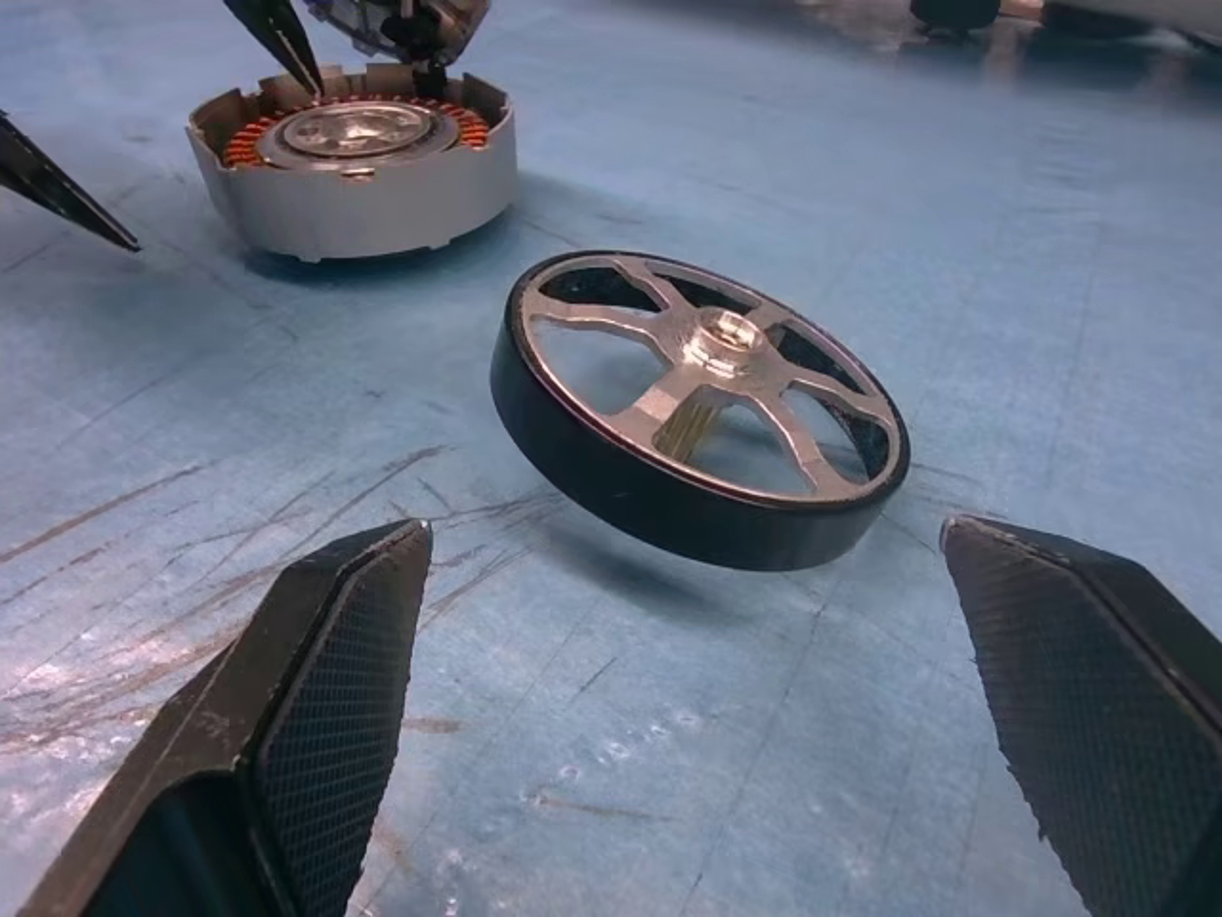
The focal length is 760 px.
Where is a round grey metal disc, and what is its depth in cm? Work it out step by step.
Pixel: (340, 134)
Edges: (264, 135), (459, 135)
Span in the image = 459 - 264 = 195 px
Actual span: about 6.2 cm
Depth = focal length * actual span / span in the image = 760 * 6.2 / 195 = 24.2 cm
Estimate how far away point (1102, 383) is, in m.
0.206
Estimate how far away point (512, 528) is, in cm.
15.5
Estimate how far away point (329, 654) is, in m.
0.071
